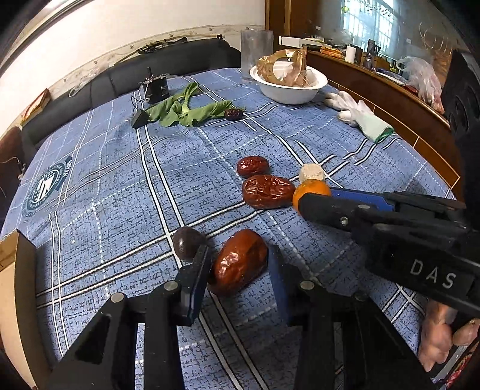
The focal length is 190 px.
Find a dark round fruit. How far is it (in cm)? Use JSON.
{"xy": [188, 242], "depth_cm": 12.2}
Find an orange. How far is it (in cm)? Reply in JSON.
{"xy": [310, 187], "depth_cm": 12.8}
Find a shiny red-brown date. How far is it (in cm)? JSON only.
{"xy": [240, 261], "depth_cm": 10.3}
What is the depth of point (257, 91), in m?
0.320
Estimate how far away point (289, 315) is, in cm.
6.1
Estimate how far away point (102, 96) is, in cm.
76.6
